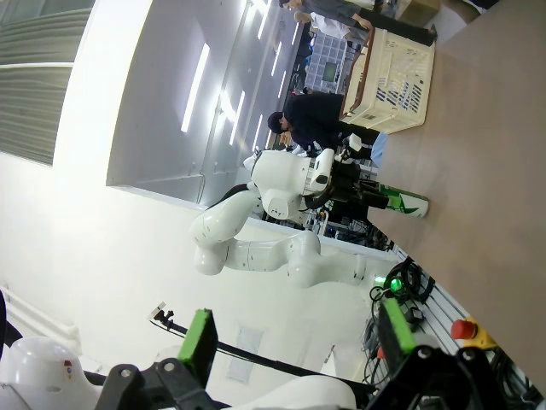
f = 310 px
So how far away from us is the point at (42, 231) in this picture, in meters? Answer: 2.347 m.
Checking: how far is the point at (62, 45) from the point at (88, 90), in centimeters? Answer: 166.8 cm.
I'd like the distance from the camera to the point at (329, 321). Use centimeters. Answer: 182.2 cm.
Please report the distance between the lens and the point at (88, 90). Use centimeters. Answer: 240.5 cm.
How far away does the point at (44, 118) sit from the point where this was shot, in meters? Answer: 3.125 m.
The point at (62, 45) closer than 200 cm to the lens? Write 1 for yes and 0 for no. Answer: 0
